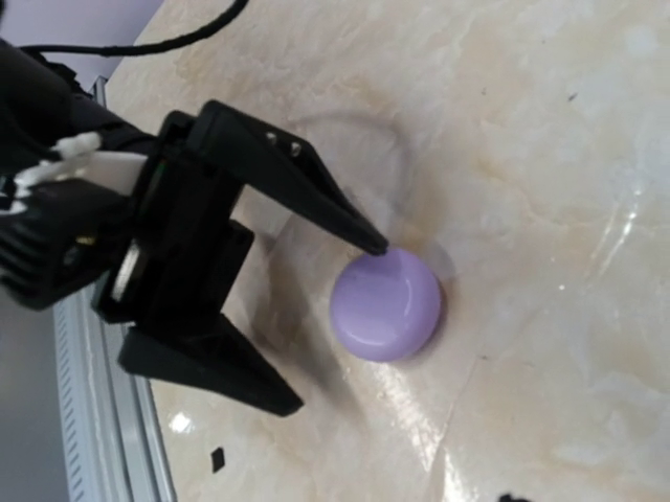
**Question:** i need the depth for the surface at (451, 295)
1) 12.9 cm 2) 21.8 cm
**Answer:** 2

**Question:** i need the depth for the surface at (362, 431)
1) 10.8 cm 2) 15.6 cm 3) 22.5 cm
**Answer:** 3

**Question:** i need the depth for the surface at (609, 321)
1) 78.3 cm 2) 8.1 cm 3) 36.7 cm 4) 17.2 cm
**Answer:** 4

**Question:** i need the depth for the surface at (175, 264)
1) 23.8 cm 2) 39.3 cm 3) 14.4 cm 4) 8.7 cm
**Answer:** 1

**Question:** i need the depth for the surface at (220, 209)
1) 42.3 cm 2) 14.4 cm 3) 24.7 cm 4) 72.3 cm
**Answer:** 3

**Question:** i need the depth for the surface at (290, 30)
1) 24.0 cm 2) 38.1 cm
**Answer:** 2

